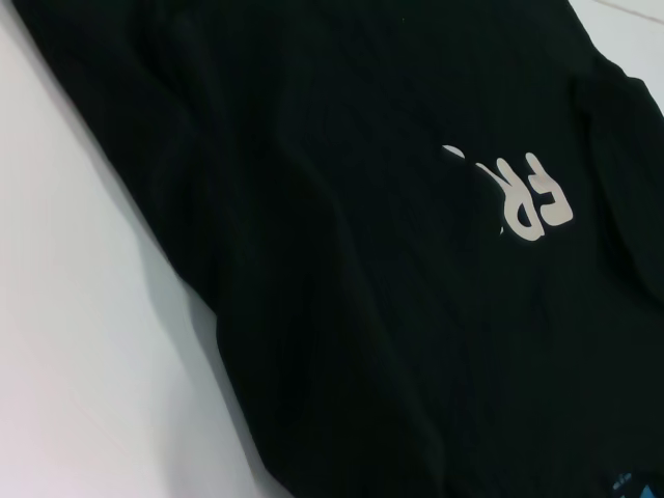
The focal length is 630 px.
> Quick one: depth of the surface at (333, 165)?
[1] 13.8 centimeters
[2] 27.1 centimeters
[2] 27.1 centimeters
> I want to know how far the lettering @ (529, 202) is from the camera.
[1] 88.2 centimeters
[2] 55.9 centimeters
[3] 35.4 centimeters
[3] 35.4 centimeters
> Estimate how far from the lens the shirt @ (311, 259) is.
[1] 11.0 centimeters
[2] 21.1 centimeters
[2] 21.1 centimeters
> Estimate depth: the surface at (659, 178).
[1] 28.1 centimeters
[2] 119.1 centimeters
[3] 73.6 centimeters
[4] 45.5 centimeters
[4] 45.5 centimeters
